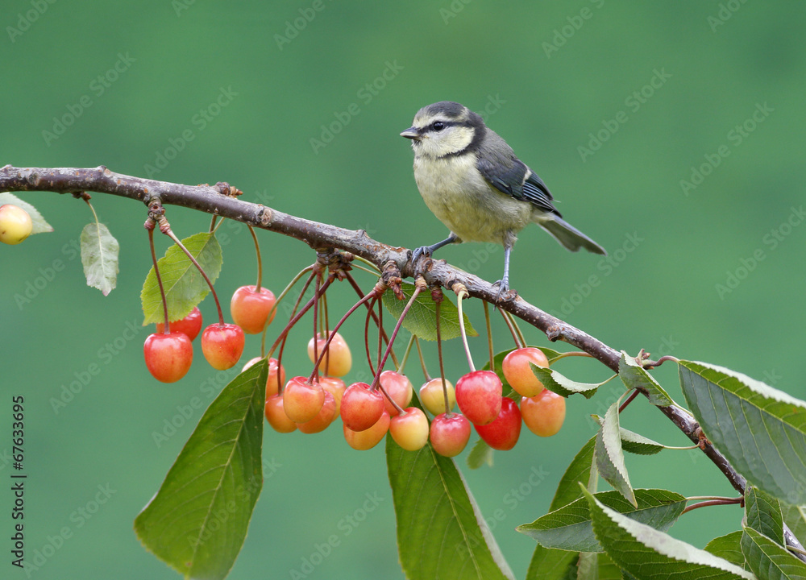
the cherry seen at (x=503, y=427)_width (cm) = 2.1
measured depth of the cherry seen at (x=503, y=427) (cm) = 44.0
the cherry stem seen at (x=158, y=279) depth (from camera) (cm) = 44.1
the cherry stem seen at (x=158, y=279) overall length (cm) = 5.0
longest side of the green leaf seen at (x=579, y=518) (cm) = 6.3
